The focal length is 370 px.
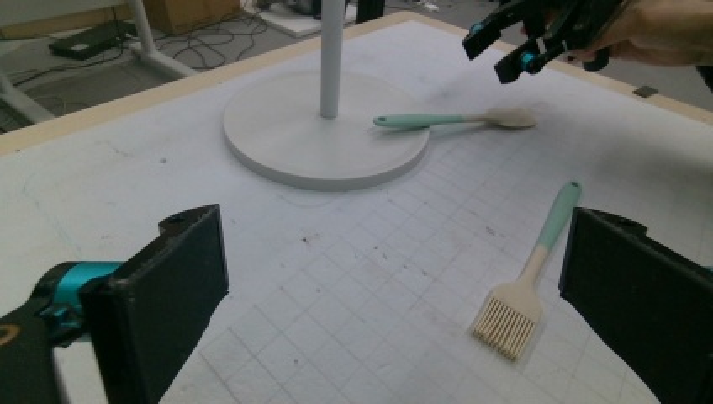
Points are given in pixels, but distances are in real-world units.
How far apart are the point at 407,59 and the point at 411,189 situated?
28.2 centimetres

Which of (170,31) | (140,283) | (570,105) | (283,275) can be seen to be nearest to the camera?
(140,283)

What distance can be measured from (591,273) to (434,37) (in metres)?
0.590

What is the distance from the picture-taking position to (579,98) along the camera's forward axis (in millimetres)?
481

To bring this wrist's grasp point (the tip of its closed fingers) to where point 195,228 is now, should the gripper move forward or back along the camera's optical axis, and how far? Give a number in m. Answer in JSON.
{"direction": "back", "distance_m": 0.034}

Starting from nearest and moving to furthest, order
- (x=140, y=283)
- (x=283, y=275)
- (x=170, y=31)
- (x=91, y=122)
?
(x=140, y=283) < (x=283, y=275) < (x=91, y=122) < (x=170, y=31)

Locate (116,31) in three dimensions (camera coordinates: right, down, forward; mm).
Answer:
(-1266, -901, 1910)

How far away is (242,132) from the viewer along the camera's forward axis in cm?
33.9

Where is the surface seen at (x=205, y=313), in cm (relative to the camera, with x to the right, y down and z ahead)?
(-3.5, 2.6, 8.4)

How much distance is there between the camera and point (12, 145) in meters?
0.318

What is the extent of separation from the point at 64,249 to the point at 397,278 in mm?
226

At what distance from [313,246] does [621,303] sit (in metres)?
0.208

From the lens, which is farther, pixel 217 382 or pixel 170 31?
pixel 170 31

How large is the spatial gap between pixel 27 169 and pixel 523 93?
0.533m

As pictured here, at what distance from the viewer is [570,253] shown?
90mm

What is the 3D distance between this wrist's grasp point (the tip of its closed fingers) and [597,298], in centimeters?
5.7

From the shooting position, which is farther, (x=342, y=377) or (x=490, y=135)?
(x=490, y=135)

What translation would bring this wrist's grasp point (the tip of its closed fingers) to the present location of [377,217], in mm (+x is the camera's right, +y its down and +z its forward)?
(7, 5, 176)

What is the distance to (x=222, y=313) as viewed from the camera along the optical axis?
0.722ft

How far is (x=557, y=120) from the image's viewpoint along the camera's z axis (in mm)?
432

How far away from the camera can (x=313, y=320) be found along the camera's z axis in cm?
22.3

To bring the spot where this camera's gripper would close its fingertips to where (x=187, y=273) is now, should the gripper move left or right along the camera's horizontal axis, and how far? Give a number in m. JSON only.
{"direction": "left", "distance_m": 0.045}

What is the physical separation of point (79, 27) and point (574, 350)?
102.12 inches

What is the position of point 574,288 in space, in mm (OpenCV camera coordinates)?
(54, 21, 90)

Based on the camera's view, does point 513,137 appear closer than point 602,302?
No

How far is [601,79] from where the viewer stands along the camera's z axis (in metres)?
0.537

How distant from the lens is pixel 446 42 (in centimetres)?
58.3
